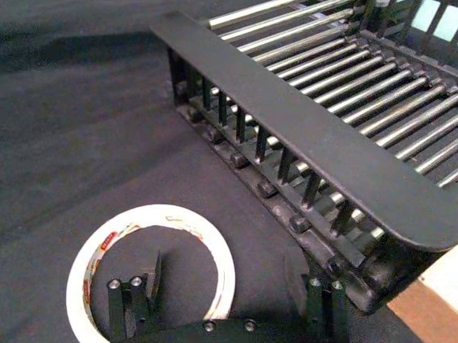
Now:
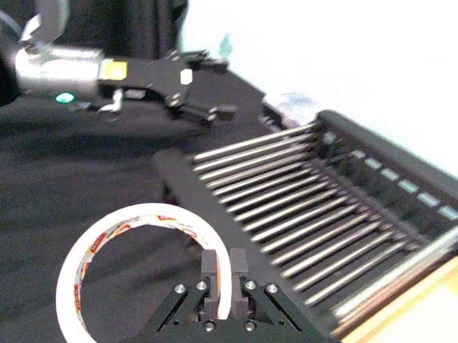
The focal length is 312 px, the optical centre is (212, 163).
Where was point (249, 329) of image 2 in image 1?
on the gripper
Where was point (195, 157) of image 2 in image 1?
[211, 23]
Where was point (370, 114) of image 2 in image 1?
out of view
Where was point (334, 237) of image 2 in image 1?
[401, 119]
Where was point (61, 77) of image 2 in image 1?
out of view
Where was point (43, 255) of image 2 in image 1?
[31, 172]
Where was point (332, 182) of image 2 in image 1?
[388, 55]
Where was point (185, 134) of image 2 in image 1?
hidden
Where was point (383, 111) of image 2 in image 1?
out of view
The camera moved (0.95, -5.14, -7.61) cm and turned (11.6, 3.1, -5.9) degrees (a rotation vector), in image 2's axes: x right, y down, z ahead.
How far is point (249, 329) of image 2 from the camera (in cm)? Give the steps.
In image 1: it moves with the camera, so can't triangulate
Estimated depth ≈ 11.4 cm
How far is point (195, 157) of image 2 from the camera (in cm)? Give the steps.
In image 1: (211, 23)
Lens distortion: small
With the camera's turn undone = (211, 23) rotated by (-11.6, -3.1, 5.9) degrees = (205, 93)
Parallax in y = 93 − 157 = -64 px
Pixels from centre = 93 − 163 = -70 px
Depth = (focal length × move down − pixels from centre × move ahead) ÷ parallax = (312 × (-5.14) − (-70) × (-7.61)) ÷ (-64) = (-1603.68 − 532.7) ÷ (-64) = -2136.38 ÷ (-64) = 33.4 cm
